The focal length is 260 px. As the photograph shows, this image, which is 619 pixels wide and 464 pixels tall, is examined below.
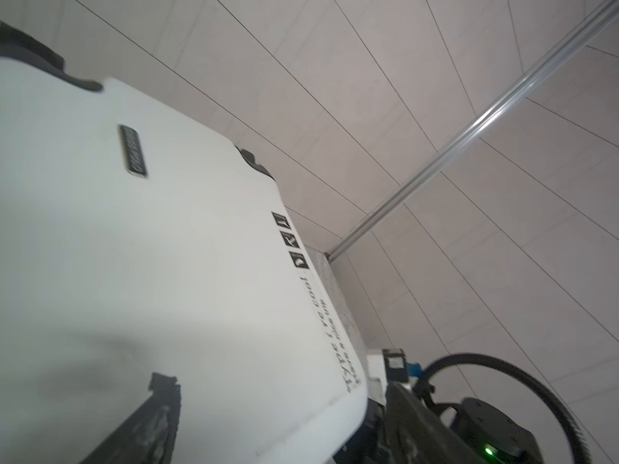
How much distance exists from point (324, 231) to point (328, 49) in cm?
51.5

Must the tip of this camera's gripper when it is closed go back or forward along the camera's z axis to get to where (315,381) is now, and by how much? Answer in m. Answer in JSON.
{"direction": "forward", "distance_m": 0.096}

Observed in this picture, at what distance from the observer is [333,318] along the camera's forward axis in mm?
251

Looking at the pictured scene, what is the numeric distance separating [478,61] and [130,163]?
0.824 meters

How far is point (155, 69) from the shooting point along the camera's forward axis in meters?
0.476

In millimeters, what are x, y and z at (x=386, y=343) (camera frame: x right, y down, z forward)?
(231, 324, 811)

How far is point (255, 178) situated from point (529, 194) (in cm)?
72.4

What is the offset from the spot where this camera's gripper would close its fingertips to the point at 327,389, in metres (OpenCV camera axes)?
(0.023, 0.055, 0.100)

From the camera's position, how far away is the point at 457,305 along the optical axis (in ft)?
2.390

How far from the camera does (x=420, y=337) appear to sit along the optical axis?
29.84 inches

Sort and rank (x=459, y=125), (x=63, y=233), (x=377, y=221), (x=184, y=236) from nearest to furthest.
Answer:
1. (x=63, y=233)
2. (x=184, y=236)
3. (x=459, y=125)
4. (x=377, y=221)

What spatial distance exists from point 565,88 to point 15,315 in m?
1.060

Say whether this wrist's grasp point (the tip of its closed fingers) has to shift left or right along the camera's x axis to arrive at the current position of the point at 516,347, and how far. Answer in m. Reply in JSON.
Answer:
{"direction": "right", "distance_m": 0.473}

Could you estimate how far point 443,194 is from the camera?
2.771 feet

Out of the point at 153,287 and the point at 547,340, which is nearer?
the point at 153,287

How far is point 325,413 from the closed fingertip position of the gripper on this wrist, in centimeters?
11.1

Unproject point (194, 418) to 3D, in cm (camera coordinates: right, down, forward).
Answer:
(-6.1, 9.3, 12.8)

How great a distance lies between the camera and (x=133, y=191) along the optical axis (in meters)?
0.169

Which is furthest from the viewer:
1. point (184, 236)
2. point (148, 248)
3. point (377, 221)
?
point (377, 221)

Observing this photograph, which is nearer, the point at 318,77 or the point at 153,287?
the point at 153,287

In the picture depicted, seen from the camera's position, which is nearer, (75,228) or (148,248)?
(75,228)

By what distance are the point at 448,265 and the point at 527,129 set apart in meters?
0.386

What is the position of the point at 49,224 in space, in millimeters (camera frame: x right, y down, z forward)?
(-130, -4, 118)

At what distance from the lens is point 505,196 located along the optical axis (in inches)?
29.21

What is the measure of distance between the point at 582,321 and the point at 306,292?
2.179 ft

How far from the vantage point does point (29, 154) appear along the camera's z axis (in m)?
0.133

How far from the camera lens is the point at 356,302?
92.3 cm
